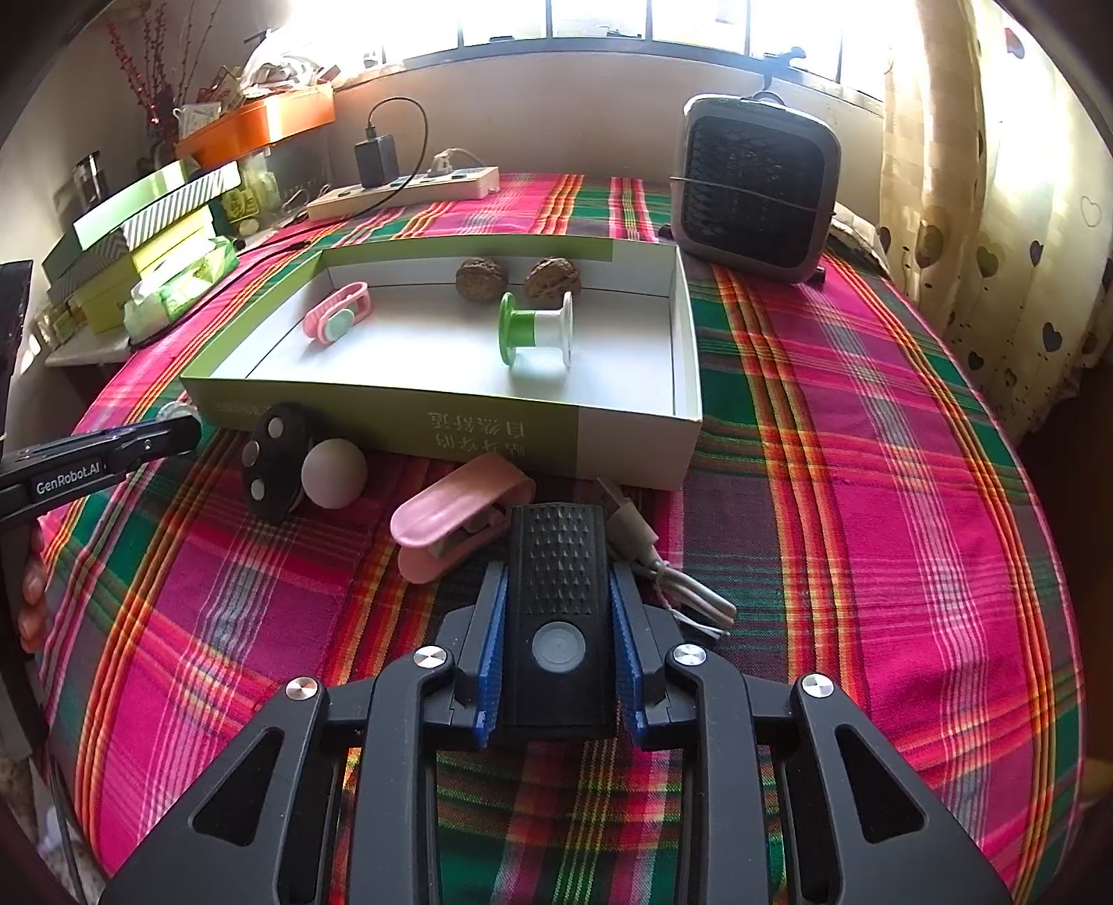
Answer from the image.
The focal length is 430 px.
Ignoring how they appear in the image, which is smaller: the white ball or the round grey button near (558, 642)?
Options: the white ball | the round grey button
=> the round grey button
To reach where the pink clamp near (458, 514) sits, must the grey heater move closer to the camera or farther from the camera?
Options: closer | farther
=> closer
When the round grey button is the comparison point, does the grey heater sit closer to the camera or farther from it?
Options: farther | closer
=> farther
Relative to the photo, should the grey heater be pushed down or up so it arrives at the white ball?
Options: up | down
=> down
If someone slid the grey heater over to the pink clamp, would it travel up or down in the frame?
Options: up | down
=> down
